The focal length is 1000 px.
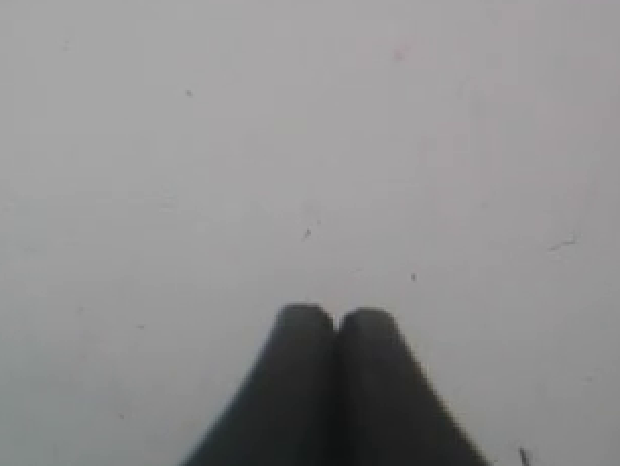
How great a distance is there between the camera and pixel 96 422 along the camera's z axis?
9.75 inches

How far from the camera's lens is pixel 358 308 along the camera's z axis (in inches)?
9.94

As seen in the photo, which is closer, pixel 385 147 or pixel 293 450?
pixel 293 450

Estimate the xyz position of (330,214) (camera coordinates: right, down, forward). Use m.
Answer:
(0.005, -0.005, 0.255)

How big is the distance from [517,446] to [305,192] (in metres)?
0.081

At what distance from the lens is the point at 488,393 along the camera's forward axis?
251mm

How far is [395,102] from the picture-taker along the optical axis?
259 millimetres

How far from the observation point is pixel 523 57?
26.1cm

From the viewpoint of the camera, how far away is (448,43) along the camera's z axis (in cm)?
26.1

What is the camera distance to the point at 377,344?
0.354 feet

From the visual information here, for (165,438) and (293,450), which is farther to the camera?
(165,438)

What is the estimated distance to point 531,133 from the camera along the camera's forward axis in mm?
259

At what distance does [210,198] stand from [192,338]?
0.035m

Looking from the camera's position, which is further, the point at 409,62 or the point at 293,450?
the point at 409,62

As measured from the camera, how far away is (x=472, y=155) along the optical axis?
25.8cm

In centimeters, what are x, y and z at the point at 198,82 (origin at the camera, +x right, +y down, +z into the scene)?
(-2.9, -3.9, 25.8)

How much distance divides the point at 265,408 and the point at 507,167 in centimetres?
17.6

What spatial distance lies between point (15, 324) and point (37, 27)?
75 mm

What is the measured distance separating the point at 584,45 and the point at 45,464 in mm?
171

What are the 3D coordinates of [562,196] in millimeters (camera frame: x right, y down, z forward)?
(65, -9, 257)
